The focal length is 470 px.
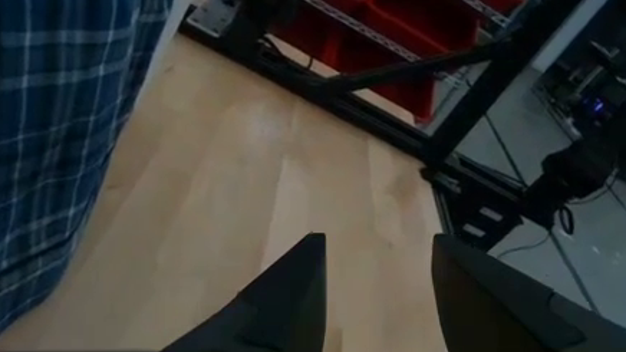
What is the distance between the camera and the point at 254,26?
0.687m

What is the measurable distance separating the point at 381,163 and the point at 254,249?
327 millimetres

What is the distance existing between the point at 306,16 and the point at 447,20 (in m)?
0.636

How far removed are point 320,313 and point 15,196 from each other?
0.664 ft

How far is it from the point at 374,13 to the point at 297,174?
1.540 meters

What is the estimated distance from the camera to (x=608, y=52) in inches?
200.62

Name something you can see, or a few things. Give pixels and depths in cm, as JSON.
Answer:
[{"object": "plaid shirt", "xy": [20, 69], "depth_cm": 19.7}]

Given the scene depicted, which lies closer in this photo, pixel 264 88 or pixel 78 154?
pixel 78 154

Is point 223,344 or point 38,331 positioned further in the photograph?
point 38,331

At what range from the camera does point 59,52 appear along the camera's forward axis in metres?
0.206

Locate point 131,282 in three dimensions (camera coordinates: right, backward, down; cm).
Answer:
(-13.5, -35.4, 7.9)

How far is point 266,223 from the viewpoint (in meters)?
0.479

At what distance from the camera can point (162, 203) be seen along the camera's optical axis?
1.405 feet

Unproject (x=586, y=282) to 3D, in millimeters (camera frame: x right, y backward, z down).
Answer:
(1768, -2891, 687)

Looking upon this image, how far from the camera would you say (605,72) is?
511.4 centimetres

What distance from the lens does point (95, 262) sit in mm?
351

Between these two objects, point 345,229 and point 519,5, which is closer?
point 345,229

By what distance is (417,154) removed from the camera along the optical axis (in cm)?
79.0
